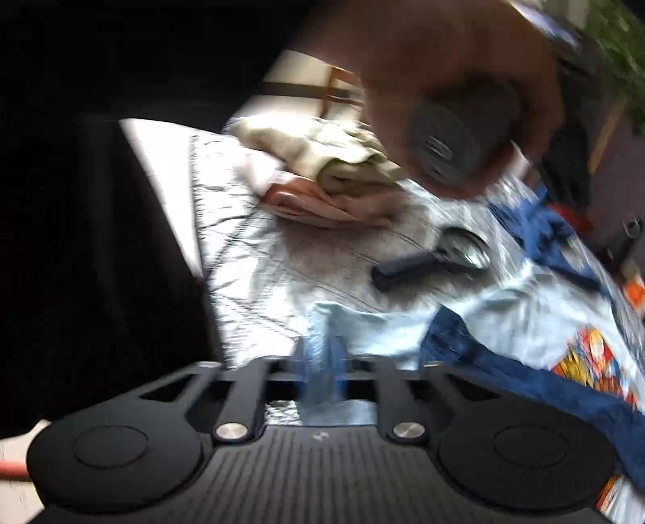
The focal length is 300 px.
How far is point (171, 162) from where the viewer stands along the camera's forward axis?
328 mm

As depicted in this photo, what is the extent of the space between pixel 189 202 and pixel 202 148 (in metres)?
0.140

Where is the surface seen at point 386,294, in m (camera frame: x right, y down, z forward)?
(0.052, 0.013, 0.252)

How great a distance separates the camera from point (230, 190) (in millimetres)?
308

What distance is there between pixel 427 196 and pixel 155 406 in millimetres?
418

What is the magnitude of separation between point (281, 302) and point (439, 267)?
15.1 cm

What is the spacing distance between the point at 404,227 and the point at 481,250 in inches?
3.84

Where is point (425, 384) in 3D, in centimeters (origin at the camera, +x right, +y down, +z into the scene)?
(2.9, 3.0, 7.9)

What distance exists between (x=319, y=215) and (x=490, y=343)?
0.627ft

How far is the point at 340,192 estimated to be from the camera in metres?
0.271

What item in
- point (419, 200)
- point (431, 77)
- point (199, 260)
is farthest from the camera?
point (419, 200)

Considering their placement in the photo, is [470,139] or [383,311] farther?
[383,311]

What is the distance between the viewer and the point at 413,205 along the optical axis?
37.2 centimetres

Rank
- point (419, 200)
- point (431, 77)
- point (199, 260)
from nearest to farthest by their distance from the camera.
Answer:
point (431, 77)
point (199, 260)
point (419, 200)

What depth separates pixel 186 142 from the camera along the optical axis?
0.373 metres

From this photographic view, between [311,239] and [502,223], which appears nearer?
[311,239]

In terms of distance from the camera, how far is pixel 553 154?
0.470 ft

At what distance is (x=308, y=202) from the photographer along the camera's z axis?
252mm

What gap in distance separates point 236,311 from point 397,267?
136 mm

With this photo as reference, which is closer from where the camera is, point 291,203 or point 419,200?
point 291,203

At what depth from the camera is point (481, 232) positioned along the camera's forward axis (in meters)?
0.371

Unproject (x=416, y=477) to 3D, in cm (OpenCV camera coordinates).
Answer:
(1.6, 3.5, 4.3)

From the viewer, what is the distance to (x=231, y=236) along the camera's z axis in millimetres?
260
